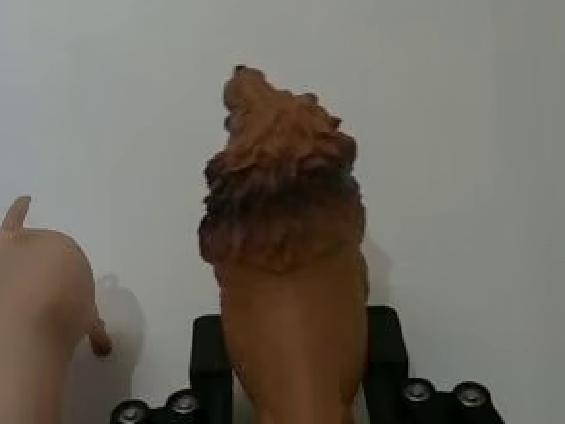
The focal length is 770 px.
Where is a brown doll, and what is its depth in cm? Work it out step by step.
Location: (287, 242)
Edge pixels: (216, 282), (365, 278)
Span in pixels = √((365 − 216)² + (282 − 278)²) = 149 px
Actual span ≈ 2.9 cm
Depth = focal length × actual span ÷ span in pixels = 770 × 2.9 ÷ 149 = 15.0 cm
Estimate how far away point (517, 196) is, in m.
0.209
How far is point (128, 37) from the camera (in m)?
0.245
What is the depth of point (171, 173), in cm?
21.7
